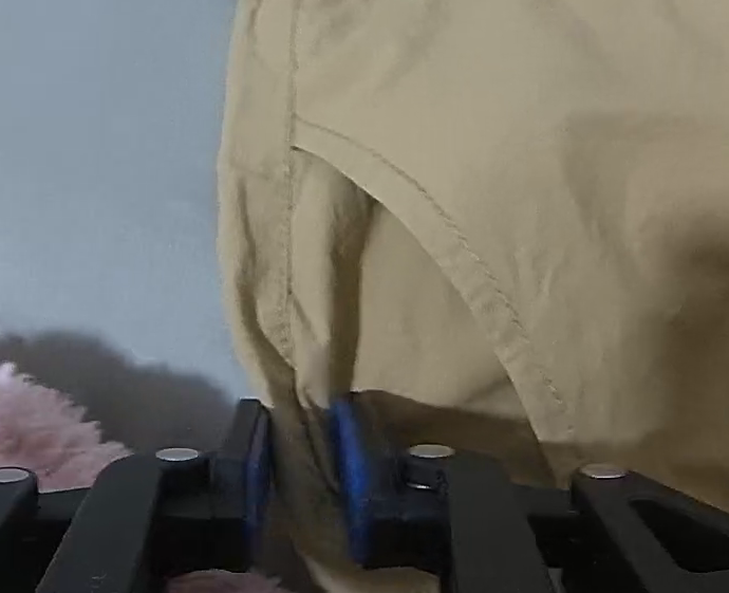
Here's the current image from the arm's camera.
**How far back from the lens is point column 679, row 515?**
about 8.7 cm

**Which is closer: point column 71, row 515, point column 162, row 417?**
point column 71, row 515

**Tell me: point column 688, row 567 or point column 293, row 411, which is nearer the camera?**
point column 688, row 567

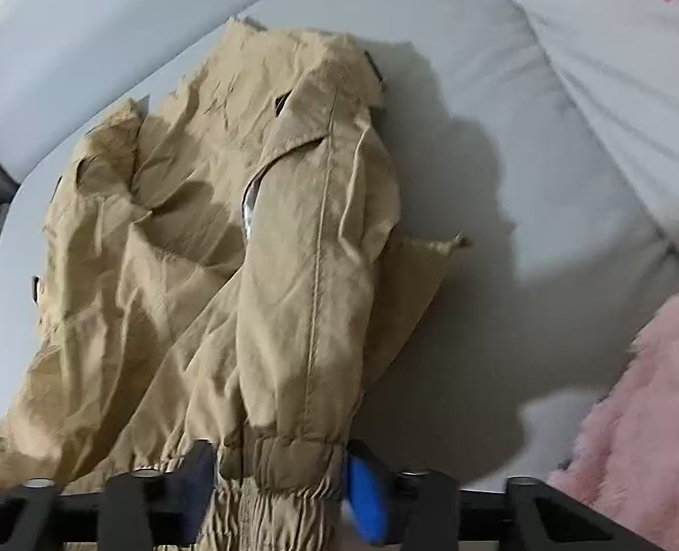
**How far back from the lens is point column 651, row 62?**
about 19.9 cm

**Which is closer: point column 203, row 11, point column 314, row 381?**
point column 314, row 381

**Tell me: point column 573, row 69 or point column 564, row 434, which is nearer the camera?**
point column 564, row 434

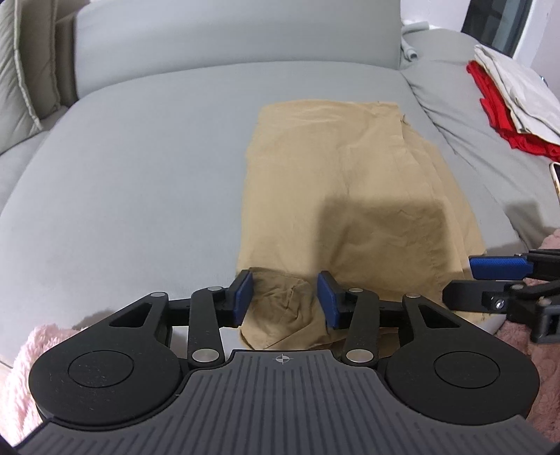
**How far back from the lens is point column 365, row 11?**
about 42.7 cm

**Which is closer: point column 114, row 259, point column 313, row 225?**
point column 313, row 225

**Tell me: point column 97, row 158 or point column 403, row 385, which is nearer the camera?**
point column 403, row 385

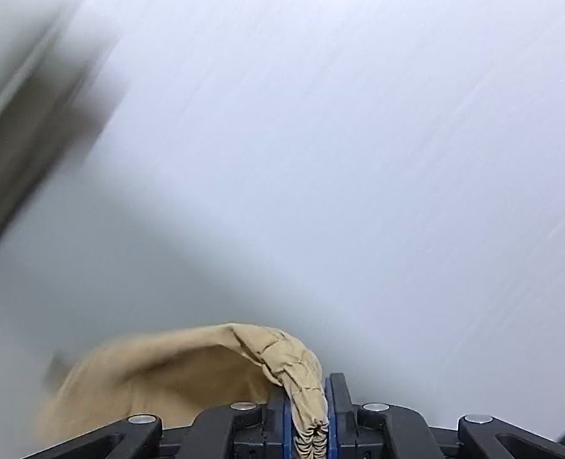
**How far back from the lens is point column 115, row 50?**
about 78.9 cm

